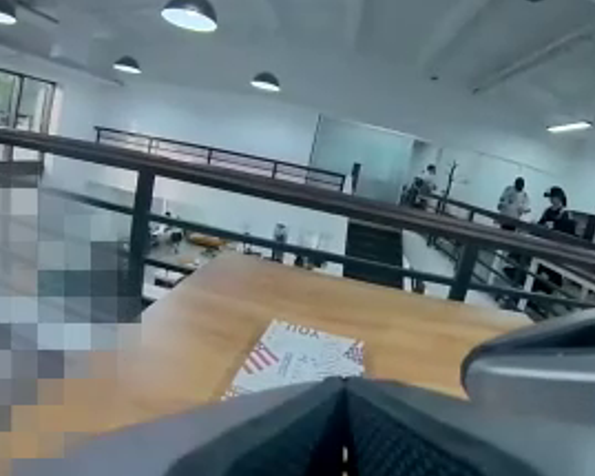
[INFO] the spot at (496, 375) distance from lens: 120 mm
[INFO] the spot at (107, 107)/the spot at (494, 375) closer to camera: the spot at (494, 375)
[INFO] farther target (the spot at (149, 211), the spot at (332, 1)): the spot at (332, 1)
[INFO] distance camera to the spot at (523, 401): 113 mm
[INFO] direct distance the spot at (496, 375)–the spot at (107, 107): 7676 mm
